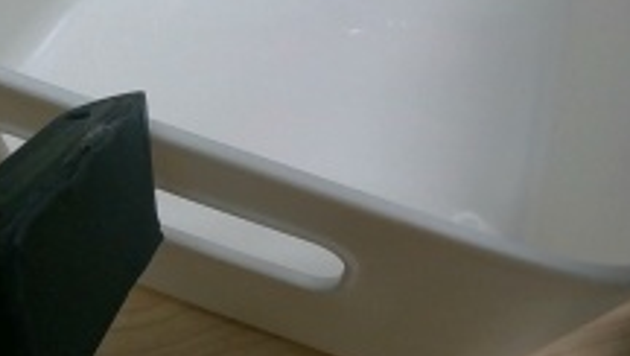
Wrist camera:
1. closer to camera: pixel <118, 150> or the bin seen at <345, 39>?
pixel <118, 150>
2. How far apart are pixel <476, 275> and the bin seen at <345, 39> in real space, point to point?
approximately 6.3 in
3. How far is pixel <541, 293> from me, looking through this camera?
approximately 3.7 in
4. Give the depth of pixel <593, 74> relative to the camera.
approximately 8.0 in
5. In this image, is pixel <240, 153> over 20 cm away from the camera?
no
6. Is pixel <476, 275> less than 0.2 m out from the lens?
yes
